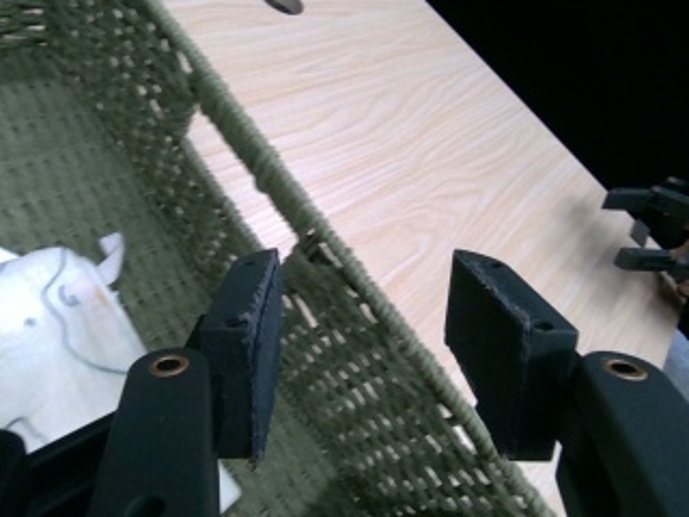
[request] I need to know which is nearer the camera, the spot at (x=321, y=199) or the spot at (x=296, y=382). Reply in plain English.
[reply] Of the spot at (x=321, y=199) and the spot at (x=296, y=382), the camera is closer to the spot at (x=296, y=382).
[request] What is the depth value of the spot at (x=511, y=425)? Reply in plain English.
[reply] The camera's distance to the spot at (x=511, y=425) comes out to 7.8 centimeters.
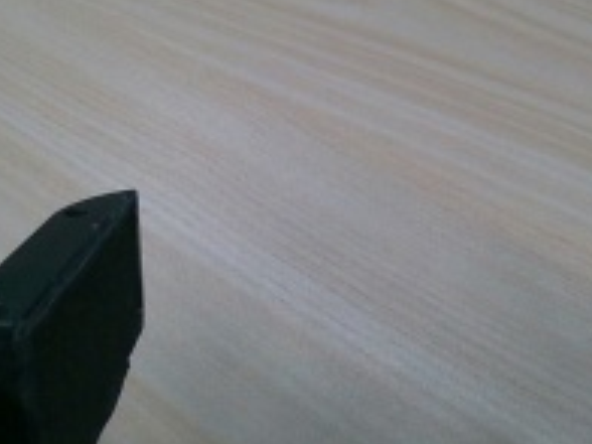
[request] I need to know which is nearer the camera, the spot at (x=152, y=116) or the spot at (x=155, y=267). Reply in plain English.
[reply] Of the spot at (x=152, y=116) and the spot at (x=155, y=267), the camera is closer to the spot at (x=155, y=267).
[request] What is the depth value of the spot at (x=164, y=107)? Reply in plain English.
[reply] The camera's distance to the spot at (x=164, y=107) comes out to 17.7 centimeters.
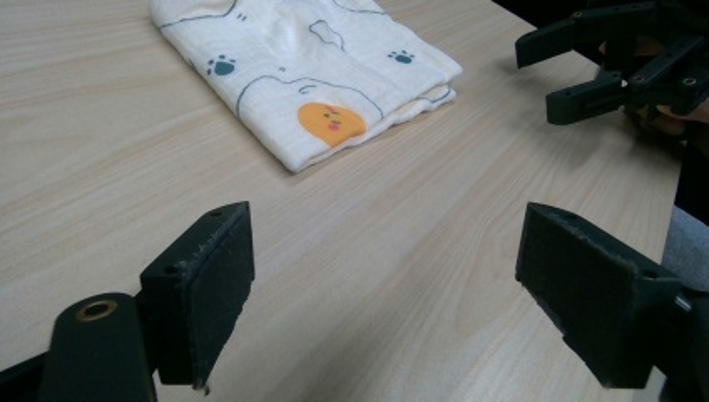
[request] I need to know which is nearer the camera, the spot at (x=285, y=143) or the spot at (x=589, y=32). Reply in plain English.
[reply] Of the spot at (x=285, y=143) and the spot at (x=589, y=32), the camera is closer to the spot at (x=285, y=143).
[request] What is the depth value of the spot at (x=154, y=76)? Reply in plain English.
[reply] The camera's distance to the spot at (x=154, y=76) comes out to 18.8 centimeters.
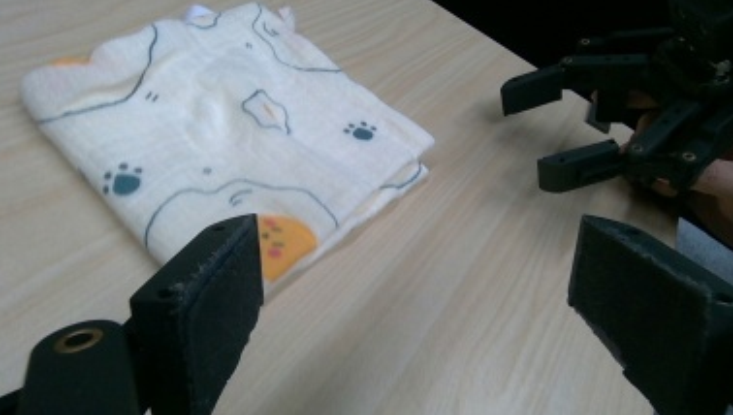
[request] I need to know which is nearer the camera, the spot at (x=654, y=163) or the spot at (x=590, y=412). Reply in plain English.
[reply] Of the spot at (x=654, y=163) and the spot at (x=590, y=412), the camera is closer to the spot at (x=590, y=412).
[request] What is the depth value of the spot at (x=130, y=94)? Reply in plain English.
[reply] The camera's distance to the spot at (x=130, y=94) comes out to 19.4 centimeters.
